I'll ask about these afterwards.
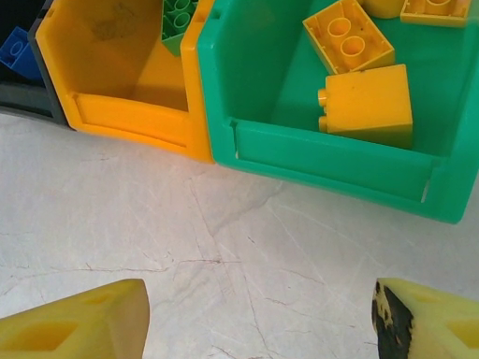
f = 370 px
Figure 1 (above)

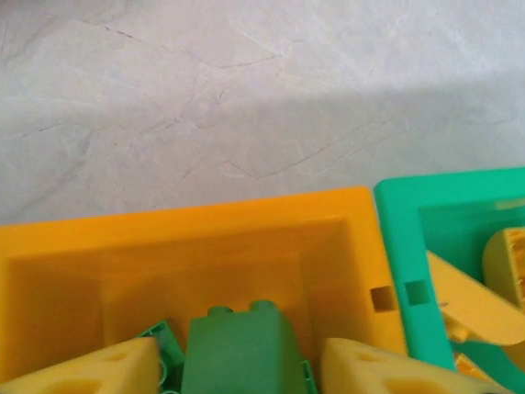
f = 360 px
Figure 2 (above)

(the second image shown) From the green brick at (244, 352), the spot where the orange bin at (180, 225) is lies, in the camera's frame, 1.9 cm to the left, 4.3 cm up and 1.4 cm back.
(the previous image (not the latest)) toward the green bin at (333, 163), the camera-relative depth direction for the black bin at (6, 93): closer
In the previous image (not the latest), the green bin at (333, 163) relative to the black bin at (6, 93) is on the right.
